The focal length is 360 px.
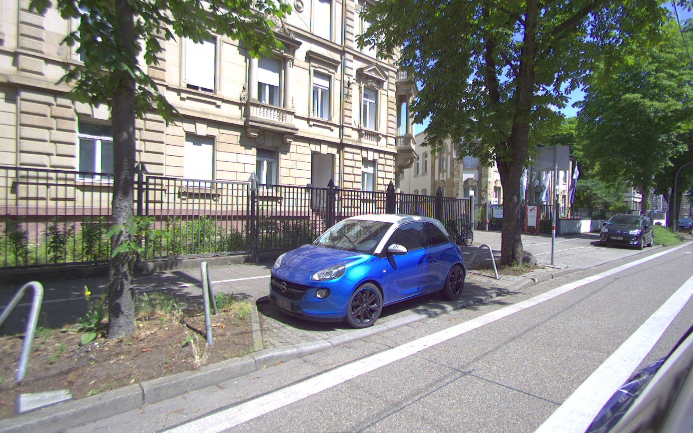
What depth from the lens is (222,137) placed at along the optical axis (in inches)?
572

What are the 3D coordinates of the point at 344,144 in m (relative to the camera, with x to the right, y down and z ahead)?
(0.11, -3.38, 18.59)

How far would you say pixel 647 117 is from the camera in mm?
20392

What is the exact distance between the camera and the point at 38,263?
25.8ft

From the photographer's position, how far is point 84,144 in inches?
514

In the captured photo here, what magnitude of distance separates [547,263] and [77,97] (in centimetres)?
1116

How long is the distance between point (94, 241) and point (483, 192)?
88.3 ft

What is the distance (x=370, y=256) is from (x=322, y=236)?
56.3 inches

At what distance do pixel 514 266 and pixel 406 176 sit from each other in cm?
3119

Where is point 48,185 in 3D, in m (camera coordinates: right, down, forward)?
(-5.30, -0.47, 6.47)

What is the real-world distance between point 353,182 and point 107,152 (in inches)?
437

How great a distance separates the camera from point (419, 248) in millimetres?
5718

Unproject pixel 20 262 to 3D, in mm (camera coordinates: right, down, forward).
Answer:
(-5893, 893, 6573)

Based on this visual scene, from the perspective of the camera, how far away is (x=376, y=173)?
2025 centimetres

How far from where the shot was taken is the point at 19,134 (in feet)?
34.2

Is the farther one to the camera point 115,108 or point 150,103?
point 150,103

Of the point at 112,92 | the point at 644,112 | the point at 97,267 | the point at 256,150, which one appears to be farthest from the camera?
the point at 644,112

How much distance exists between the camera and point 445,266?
6.06m

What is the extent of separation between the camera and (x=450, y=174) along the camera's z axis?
30.6 m

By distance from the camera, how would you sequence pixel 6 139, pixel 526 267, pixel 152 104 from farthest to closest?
pixel 6 139 > pixel 526 267 > pixel 152 104

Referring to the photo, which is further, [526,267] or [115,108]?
[526,267]

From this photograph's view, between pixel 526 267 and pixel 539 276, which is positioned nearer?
pixel 539 276

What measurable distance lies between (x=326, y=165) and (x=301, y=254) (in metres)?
14.2
